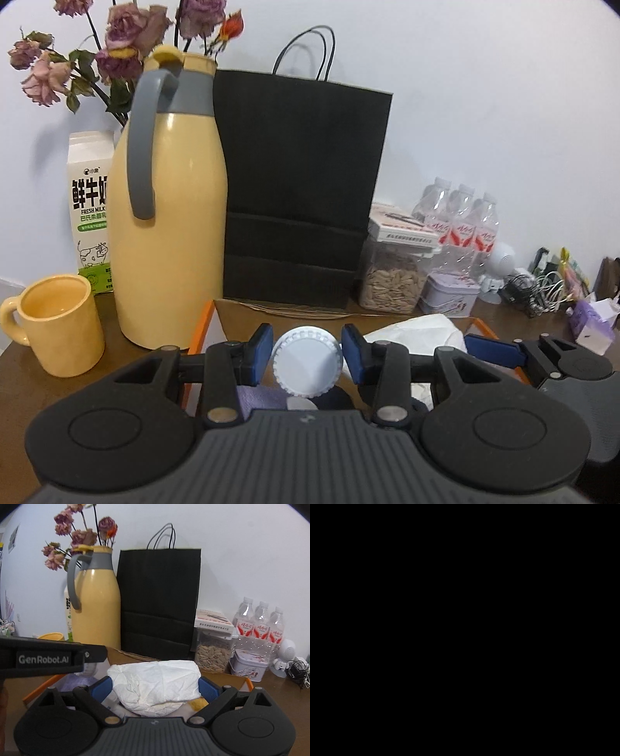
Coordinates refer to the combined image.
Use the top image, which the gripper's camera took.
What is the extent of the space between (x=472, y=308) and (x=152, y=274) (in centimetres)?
55.6

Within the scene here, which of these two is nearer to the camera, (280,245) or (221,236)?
(221,236)

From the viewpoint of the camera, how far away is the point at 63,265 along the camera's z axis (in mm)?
482

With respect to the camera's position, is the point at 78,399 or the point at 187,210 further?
the point at 187,210

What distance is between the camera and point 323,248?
0.411 m

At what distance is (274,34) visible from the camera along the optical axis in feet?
1.237

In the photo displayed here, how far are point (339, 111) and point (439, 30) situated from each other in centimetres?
32.3

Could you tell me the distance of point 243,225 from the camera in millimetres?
394

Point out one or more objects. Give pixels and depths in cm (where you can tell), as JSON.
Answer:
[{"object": "milk carton", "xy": [89, 209], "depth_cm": 29.8}, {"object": "seed jar", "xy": [394, 271], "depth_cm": 42.6}, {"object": "black paper bag", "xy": [298, 190], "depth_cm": 38.4}, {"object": "yellow jug", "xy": [166, 217], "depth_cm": 23.3}, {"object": "yellow mug", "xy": [58, 323]}, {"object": "orange box", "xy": [201, 323], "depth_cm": 23.9}]

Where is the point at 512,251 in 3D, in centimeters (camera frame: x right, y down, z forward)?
(44.6, -1.6, 51.7)

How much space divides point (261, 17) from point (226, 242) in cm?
39.0

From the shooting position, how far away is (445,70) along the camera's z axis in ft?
1.367

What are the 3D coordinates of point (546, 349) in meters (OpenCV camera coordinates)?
(0.159, 0.060, 0.137)

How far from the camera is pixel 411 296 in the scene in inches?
17.25

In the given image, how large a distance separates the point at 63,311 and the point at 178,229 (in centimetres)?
18.8

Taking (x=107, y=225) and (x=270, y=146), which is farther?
(x=270, y=146)

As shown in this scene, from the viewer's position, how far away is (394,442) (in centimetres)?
4.9

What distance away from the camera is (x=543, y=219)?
0.559 m
